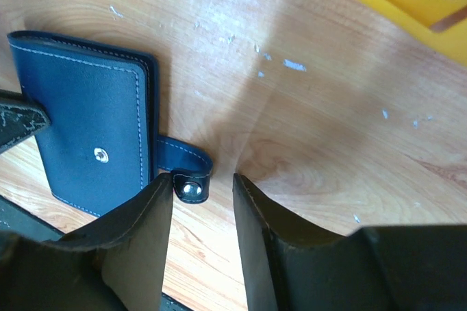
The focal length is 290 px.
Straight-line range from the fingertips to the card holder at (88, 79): 69 millimeters.
